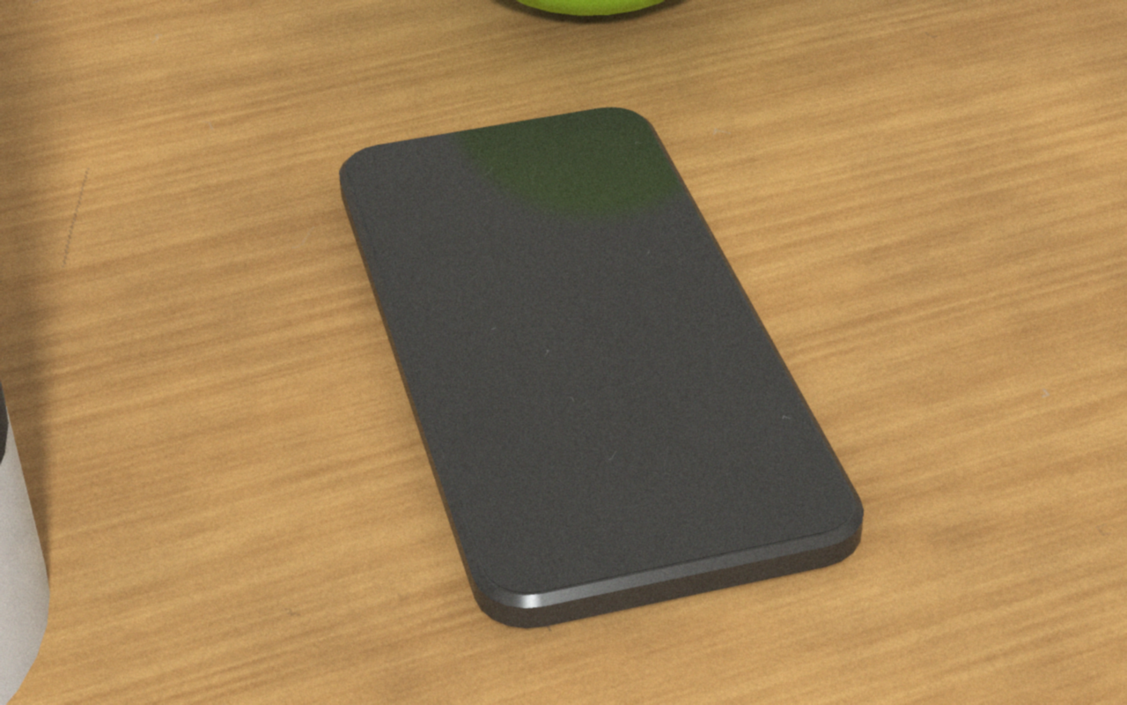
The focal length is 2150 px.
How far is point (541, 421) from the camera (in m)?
0.403
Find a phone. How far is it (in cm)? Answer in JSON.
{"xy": [589, 371], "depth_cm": 41.4}
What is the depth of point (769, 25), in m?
0.530
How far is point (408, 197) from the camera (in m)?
0.461
